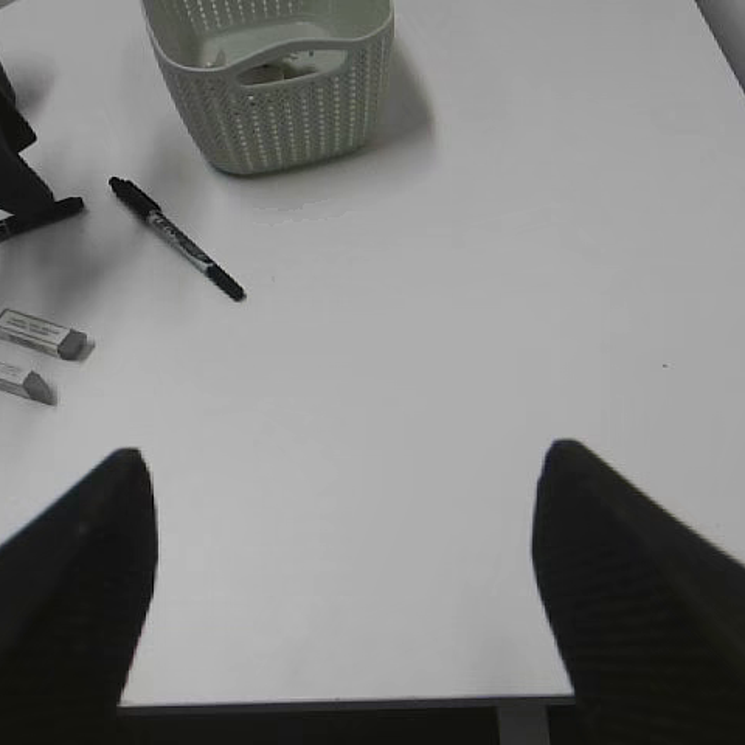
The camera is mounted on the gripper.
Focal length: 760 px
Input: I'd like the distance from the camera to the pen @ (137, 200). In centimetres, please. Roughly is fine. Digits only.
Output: 50
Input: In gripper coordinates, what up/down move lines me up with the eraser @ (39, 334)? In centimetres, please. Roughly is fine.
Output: 10 down
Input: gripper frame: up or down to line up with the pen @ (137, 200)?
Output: down
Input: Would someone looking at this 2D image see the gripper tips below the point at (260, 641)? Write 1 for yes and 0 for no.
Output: 0
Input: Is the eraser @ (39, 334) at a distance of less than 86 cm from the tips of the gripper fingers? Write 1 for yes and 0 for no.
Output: 1
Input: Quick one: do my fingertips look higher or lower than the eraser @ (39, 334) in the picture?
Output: lower
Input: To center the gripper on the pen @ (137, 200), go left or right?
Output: left
